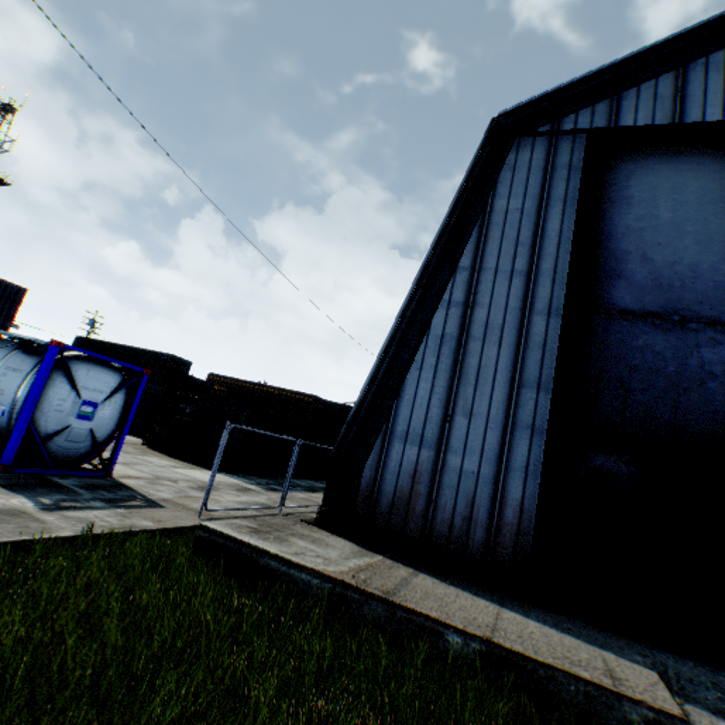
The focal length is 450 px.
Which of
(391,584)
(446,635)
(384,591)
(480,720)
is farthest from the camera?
(391,584)

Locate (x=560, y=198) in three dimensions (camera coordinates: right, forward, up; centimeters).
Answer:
(475, 1078, 397)

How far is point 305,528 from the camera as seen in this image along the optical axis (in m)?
9.86

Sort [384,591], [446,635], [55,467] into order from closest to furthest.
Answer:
[446,635] → [384,591] → [55,467]

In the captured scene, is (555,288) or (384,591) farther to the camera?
(555,288)

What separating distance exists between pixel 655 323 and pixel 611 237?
226cm

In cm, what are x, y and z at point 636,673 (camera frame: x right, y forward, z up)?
(354, 637, -399)

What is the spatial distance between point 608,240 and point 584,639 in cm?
815

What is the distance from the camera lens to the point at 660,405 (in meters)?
9.53

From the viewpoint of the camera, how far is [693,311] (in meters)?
9.75

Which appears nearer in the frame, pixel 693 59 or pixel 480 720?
pixel 480 720

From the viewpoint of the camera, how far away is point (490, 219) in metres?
11.2

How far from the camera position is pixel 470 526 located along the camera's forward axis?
967cm

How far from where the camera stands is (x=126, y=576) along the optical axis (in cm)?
596

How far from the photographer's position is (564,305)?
9959mm

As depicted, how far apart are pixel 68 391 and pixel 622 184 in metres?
14.4

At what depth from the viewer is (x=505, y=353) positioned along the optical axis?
10.3 m

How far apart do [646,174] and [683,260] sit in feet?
7.77

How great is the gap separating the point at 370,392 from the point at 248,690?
728cm

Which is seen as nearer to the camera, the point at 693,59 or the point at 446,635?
the point at 446,635

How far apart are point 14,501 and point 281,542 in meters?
4.76

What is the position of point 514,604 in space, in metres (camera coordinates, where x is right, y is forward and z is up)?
(2.60, 8.26, -4.12)

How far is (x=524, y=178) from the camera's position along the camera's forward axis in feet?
36.8
